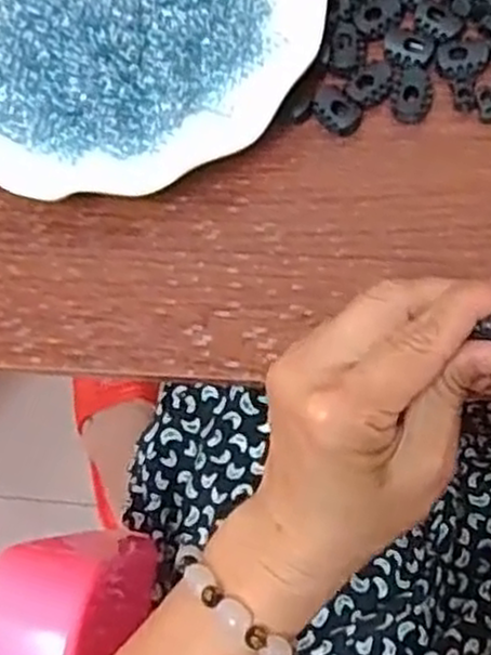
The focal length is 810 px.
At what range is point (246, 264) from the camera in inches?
13.70

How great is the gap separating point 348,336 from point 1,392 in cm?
64.7

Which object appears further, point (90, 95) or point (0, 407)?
point (0, 407)

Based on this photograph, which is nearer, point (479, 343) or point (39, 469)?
point (479, 343)

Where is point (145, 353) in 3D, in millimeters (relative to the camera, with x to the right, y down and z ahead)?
(-42, 11, 345)

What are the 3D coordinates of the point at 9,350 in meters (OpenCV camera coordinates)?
(-0.100, 0.009, 0.351)

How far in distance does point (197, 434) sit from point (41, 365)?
149 mm

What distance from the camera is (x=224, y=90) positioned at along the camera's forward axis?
0.346m

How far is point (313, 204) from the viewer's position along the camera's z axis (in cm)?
35.3

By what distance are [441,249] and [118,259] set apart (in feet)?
0.453

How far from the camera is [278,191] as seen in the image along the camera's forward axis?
13.98 inches

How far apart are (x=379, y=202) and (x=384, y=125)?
0.034 meters

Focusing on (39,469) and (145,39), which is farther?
(39,469)

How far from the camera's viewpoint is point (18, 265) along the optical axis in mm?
360

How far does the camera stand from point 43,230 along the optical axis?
1.187 feet

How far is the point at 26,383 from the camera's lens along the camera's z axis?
0.845 m

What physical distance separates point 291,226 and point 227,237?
0.028m

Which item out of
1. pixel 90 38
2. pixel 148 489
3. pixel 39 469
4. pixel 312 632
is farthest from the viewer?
pixel 39 469

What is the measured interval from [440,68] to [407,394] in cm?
15.9

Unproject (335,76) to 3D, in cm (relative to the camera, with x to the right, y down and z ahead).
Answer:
(3.9, -10.9, 35.1)

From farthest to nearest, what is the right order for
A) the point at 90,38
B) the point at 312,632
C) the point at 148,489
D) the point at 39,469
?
the point at 39,469
the point at 148,489
the point at 312,632
the point at 90,38

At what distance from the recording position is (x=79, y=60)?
1.116 ft

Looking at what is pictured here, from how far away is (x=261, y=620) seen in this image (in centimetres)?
29.7
